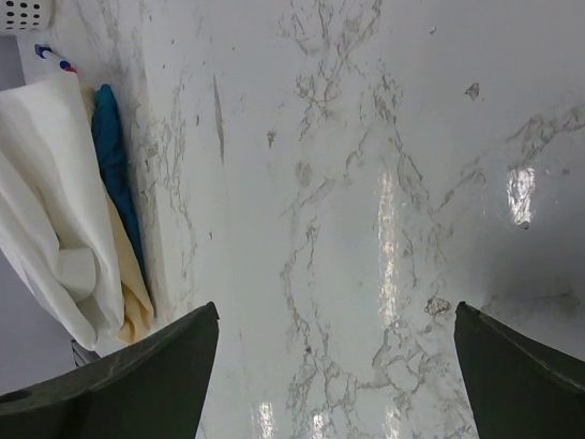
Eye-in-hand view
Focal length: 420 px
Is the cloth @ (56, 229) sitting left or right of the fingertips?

Left.

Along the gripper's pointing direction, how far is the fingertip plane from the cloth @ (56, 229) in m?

About 0.168 m.

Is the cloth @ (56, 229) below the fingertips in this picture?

No.

